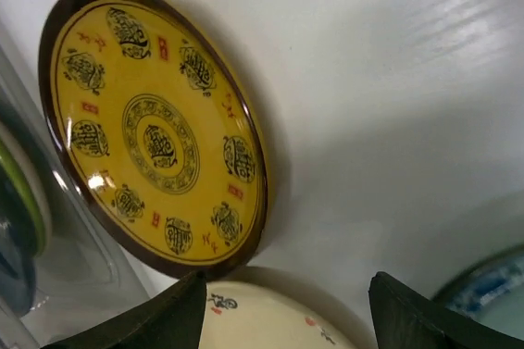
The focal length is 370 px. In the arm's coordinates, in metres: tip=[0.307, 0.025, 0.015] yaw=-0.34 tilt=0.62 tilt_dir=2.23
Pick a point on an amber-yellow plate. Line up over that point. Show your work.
Amber-yellow plate: at (153, 124)
Going straight down, the gripper lands at: (323, 242)
Offset right in the image ≈ -0.097 m
Offset up in the image ≈ 0.044 m
Image right, in the arm's axes = (cos(yaw), sin(yaw)) = (cos(-0.34), sin(-0.34)) = (0.943, -0.333)
Image up, in the arm's axes = (-sin(yaw), cos(yaw)) = (0.333, 0.943)
Move = offset right × image right + offset up × image up = -0.097 × (0.943, -0.333) + 0.044 × (0.333, 0.943) = (-0.077, 0.074) m
New position = tip + move = (0.307, 0.025) + (-0.077, 0.074) = (0.230, 0.099) m
Distance to move = √((-0.077)² + 0.074²) = 0.107 m
Lined up before the move (within 0.02 m)? 0.107 ≥ 0.02, so no
